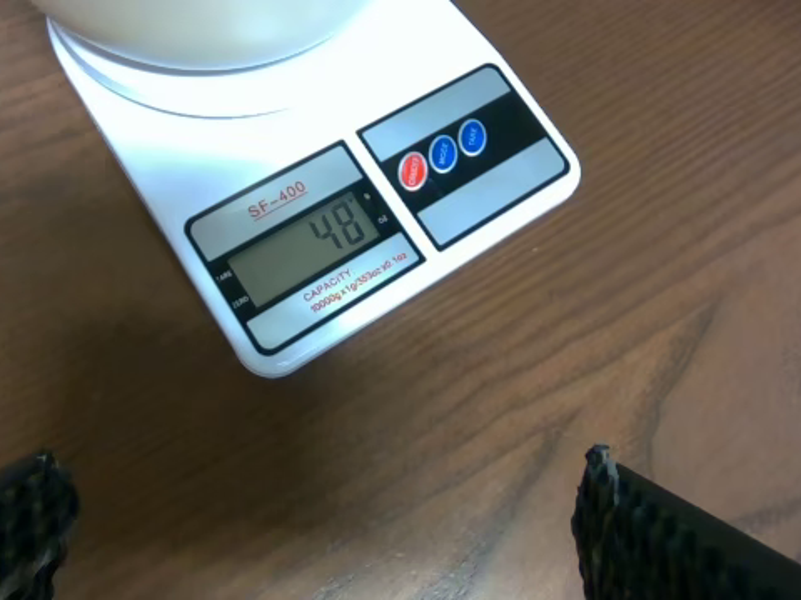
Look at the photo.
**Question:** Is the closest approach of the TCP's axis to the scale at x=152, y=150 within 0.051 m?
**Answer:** no

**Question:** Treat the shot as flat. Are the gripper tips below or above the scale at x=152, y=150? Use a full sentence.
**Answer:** In the shot, the gripper tips are below the scale at x=152, y=150.

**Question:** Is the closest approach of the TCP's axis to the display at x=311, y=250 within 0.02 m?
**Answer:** yes

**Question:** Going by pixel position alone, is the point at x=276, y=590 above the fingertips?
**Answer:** No.

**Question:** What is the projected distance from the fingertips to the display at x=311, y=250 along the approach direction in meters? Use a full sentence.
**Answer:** The display at x=311, y=250 lies ahead of the gripper tips, along the gripper axis, by 0.106 m.

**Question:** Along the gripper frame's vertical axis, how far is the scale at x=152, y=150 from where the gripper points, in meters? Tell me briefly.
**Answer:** Move the gripper 0.036 m up.

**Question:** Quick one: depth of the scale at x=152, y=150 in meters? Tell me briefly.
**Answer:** The scale at x=152, y=150 is at a depth of 0.192 m.

